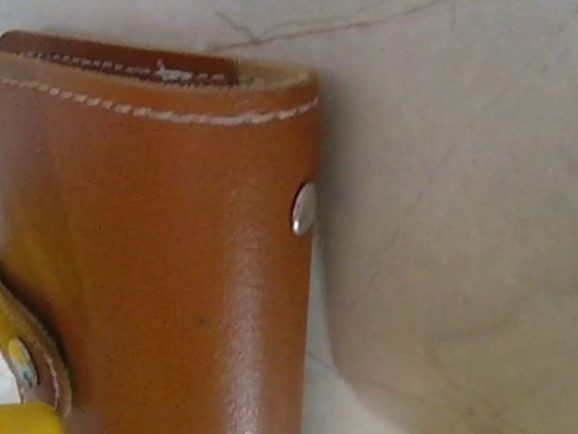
Looking at this photo, is the surface at (2, 87) or the surface at (562, 183) farther from where the picture was taken? Reply in plain English.
Answer: Given the surface at (2, 87) and the surface at (562, 183), the farther one from the lens is the surface at (2, 87).
The surface at (20, 106) and the surface at (239, 156): distance? Reply in plain English.
Answer: Straight-line distance, the surface at (20, 106) to the surface at (239, 156): 38 mm.
Guess how far the surface at (170, 348) is from the lens. Reply in plain English.
Answer: The camera depth at the surface at (170, 348) is 87 mm.
What's the distance from my viewpoint to the surface at (461, 217)? Reply in plain English.
Answer: The surface at (461, 217) appears at a camera distance of 78 mm.
Camera distance of the surface at (20, 106)? Reply in plain English.
Answer: The picture puts the surface at (20, 106) at a depth of 90 mm.
Estimate how far from the lens the surface at (239, 156) is. Reply in plain English.
Answer: The estimated depth of the surface at (239, 156) from the camera is 75 mm.
How distant is the surface at (2, 87) from the surface at (100, 385)? Reply in plain English.
Answer: The real-world distance between the surface at (100, 385) and the surface at (2, 87) is approximately 49 mm.
How far is the surface at (100, 385) from where the picture was taken? Reply in plain English.
Answer: The range from the camera to the surface at (100, 385) is 99 mm.
